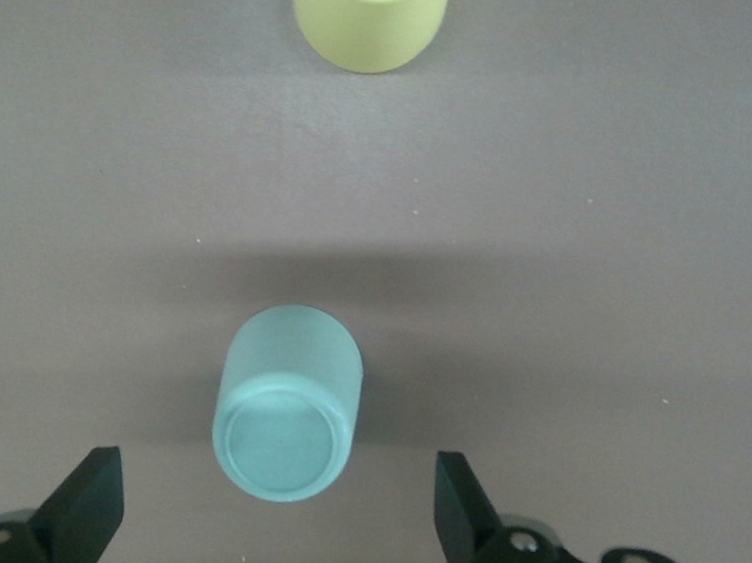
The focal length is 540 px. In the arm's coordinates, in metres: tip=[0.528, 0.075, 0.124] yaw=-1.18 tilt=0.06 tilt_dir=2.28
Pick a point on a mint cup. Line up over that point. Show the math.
Mint cup: pixel (288, 404)
Spot straight below the gripper: (295, 410)
Offset right in the image: about -0.002 m
Offset up in the image: about 0.002 m
Image right, in the arm's axes = (cos(yaw), sin(yaw)) = (cos(-1.18), sin(-1.18)) = (0.381, -0.925)
Image up, in the arm's axes = (-sin(yaw), cos(yaw)) = (0.925, 0.381)
Move = offset right * image right + offset up * image up = -0.002 * (0.381, -0.925) + 0.002 * (0.925, 0.381) = (0.001, 0.003) m
Target = tip + move = (0.528, 0.075) + (0.001, 0.003) = (0.529, 0.078) m
Distance to move = sqrt(0.001^2 + 0.003^2) = 0.003 m
Lined up to begin with (within 0.02 m)? 0.003 < 0.02, so yes
